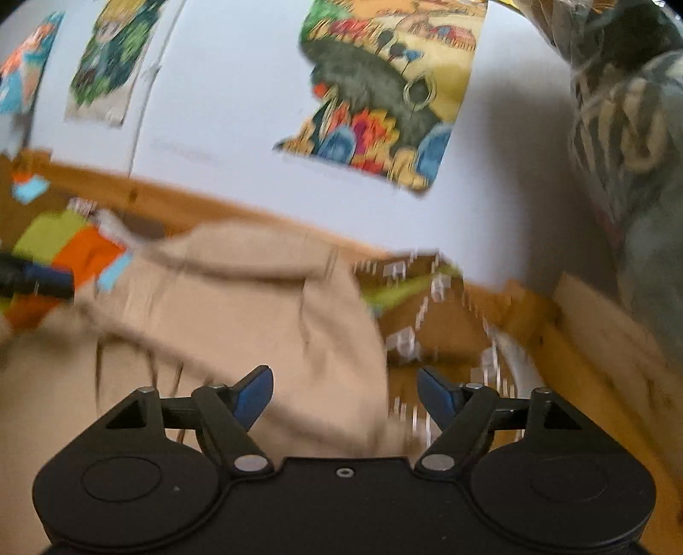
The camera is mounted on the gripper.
(1) The spot at pixel column 278, row 351 — depth?
Solution: 26.6 centimetres
(2) Kindly provide the distance between the spot at pixel column 250, row 296 and the point located at column 431, row 316.
Solution: 17.0 centimetres
(3) What is the distance between the camera and the point located at column 431, row 316?
Solution: 28.3 centimetres
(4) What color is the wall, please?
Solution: White, slightly bluish
(5) Which lies at the greater depth: the spot at pixel column 553, row 420 or the spot at pixel column 342, row 338?
Solution: the spot at pixel column 342, row 338
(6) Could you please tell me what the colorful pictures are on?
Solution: The colorful pictures are on the wall.
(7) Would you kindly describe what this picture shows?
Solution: A black two-fingered gripper faces a heap of fabric in front of a wooden edge, with bright pictures behind it and a printed, plastic-looking item hanging at the right.
